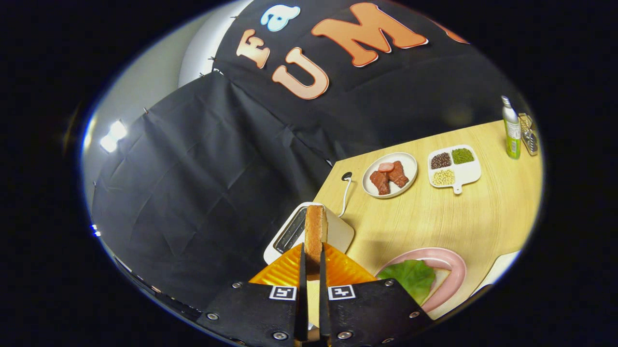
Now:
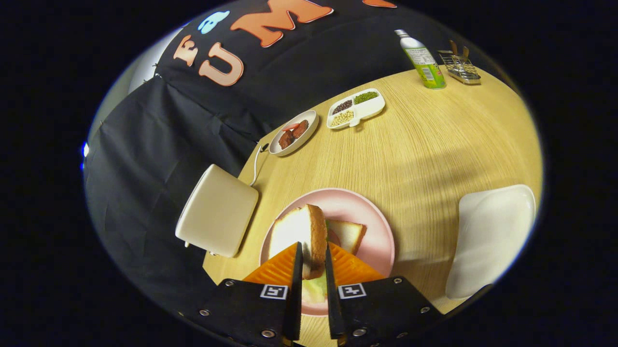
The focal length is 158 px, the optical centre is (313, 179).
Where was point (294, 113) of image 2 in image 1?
[373, 141]
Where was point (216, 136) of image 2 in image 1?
[287, 149]
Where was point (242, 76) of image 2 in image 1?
[325, 93]
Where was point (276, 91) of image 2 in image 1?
[361, 116]
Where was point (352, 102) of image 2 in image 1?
[451, 158]
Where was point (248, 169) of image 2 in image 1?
[330, 195]
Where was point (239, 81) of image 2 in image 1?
[320, 97]
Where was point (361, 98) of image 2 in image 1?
[459, 156]
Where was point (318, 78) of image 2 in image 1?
[407, 112]
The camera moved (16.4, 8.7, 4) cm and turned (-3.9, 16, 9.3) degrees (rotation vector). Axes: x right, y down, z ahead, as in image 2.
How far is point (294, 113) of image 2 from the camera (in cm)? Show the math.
Match in image 1: (373, 141)
Lens distortion: too large to triangulate
Depth by eye ~ 81.3 cm
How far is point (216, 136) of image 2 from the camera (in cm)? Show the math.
Match in image 1: (287, 149)
Lens distortion: too large to triangulate
Depth by eye ~ 93.9 cm
